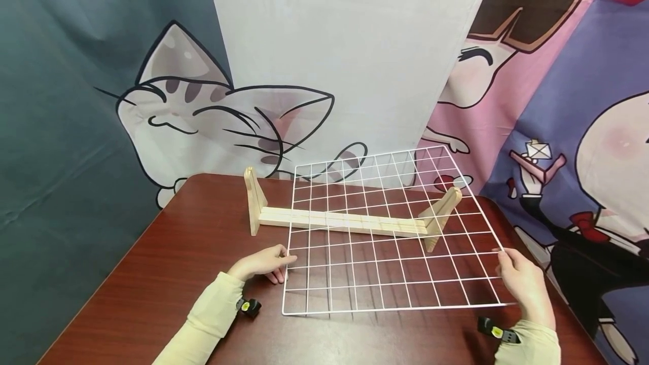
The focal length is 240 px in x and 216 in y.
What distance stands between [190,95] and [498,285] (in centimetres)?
82.2

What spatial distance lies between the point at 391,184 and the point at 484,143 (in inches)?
11.51

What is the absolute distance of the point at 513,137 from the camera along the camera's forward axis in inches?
24.14

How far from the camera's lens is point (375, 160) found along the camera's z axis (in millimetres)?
722

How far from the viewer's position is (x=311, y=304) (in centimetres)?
48.9

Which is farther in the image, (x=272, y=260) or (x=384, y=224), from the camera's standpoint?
(x=384, y=224)

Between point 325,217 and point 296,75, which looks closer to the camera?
point 296,75

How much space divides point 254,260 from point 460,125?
619mm

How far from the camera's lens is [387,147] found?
0.698 meters

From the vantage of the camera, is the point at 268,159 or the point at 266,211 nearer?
the point at 266,211

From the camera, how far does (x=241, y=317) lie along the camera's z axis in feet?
1.508

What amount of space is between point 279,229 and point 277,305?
0.685 feet

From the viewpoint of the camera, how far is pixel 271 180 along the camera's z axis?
2.592 feet

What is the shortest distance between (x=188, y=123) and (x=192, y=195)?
23.3cm

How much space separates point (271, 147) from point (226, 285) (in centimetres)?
43.2

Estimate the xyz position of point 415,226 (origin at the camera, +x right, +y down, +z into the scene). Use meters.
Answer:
(0.236, 0.127, 0.622)

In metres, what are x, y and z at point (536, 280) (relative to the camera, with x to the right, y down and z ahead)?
(0.346, 0.178, 0.388)

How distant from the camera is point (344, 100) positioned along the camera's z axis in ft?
1.944

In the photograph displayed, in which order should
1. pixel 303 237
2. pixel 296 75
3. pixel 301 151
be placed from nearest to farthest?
pixel 296 75 < pixel 303 237 < pixel 301 151

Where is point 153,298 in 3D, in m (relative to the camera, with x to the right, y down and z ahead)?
(-0.349, 0.260, 0.479)

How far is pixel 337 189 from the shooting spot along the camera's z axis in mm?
785

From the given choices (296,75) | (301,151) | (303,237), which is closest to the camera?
(296,75)

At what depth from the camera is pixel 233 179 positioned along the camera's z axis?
0.787 metres
